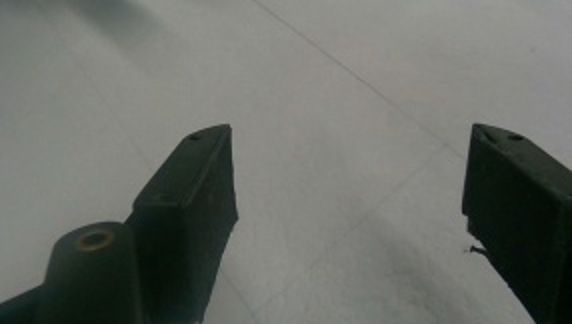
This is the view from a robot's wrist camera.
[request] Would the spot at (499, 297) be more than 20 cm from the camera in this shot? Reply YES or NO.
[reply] NO
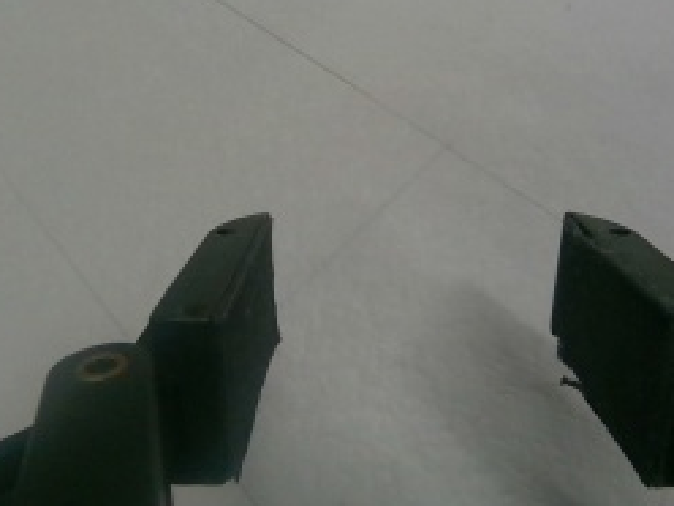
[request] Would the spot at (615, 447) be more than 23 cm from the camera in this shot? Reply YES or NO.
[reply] NO
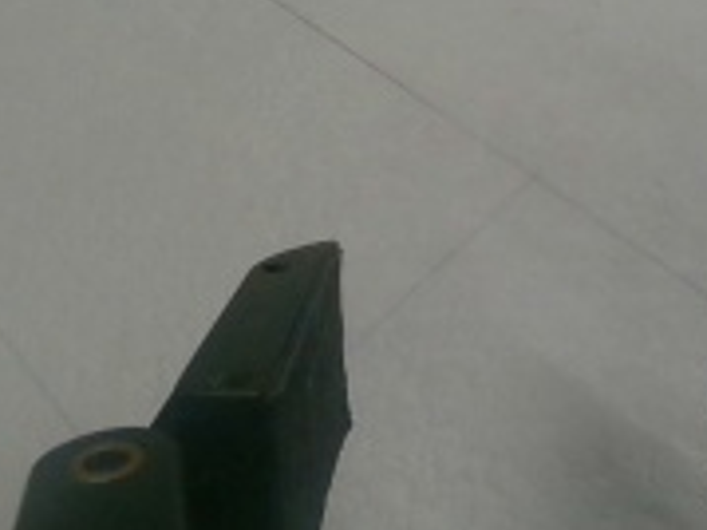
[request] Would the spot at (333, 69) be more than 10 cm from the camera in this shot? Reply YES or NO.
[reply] YES
